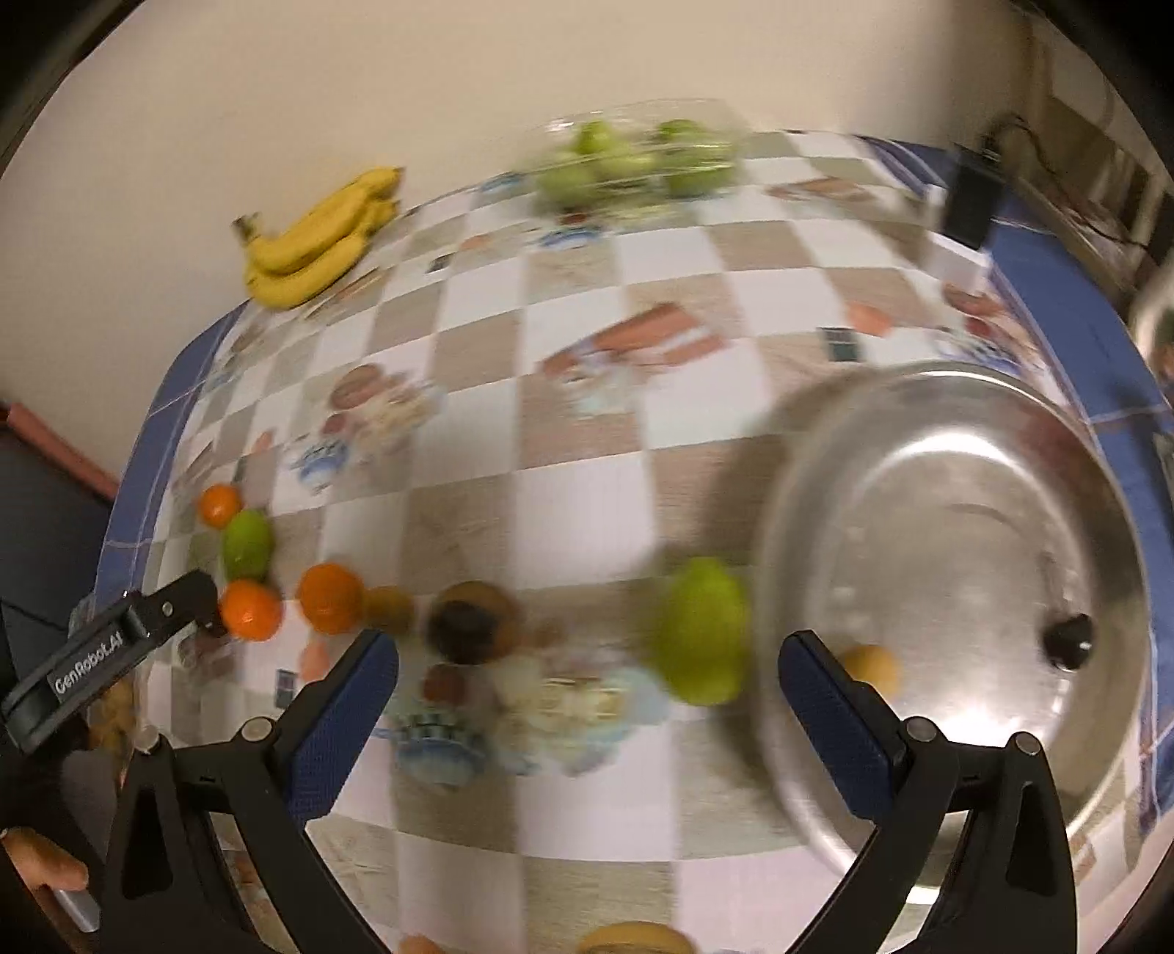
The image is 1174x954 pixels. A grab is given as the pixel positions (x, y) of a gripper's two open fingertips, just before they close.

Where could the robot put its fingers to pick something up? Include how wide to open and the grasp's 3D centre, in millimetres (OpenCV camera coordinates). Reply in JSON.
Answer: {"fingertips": [[453, 685], [481, 581]], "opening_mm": 50, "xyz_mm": [-53, 58, 193]}

